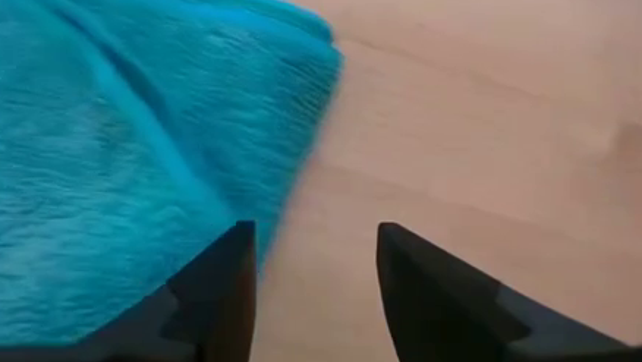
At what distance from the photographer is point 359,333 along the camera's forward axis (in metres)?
0.149

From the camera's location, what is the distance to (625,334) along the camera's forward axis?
0.160m

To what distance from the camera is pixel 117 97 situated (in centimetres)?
15.0

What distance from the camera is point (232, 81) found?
155 mm

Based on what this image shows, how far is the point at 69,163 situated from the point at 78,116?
0.016m

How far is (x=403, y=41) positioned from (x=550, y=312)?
0.130 metres

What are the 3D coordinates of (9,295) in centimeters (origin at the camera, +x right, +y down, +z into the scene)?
(-9.2, 3.4, 13.3)

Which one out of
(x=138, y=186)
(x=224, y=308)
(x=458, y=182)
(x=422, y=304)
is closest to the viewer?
(x=224, y=308)

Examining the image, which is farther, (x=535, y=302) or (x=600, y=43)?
(x=600, y=43)

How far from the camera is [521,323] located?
0.211 feet

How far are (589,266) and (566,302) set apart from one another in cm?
1.5

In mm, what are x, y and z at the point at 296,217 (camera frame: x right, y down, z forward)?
(-8, 12, 156)

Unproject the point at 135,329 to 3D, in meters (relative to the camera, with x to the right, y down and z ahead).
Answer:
(-0.023, 0.018, 0.057)

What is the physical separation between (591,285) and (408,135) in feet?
0.249

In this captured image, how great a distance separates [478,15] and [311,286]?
12.0 centimetres

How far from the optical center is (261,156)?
156mm

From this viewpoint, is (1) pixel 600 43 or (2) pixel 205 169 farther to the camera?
(1) pixel 600 43

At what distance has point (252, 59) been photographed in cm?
15.6

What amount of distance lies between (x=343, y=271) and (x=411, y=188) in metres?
0.036

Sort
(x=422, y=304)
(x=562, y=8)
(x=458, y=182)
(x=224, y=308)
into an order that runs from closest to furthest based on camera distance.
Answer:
(x=224, y=308), (x=422, y=304), (x=458, y=182), (x=562, y=8)

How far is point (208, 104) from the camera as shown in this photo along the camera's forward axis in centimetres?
15.3

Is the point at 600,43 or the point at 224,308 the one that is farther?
the point at 600,43

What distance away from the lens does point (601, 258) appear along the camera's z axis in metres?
0.165
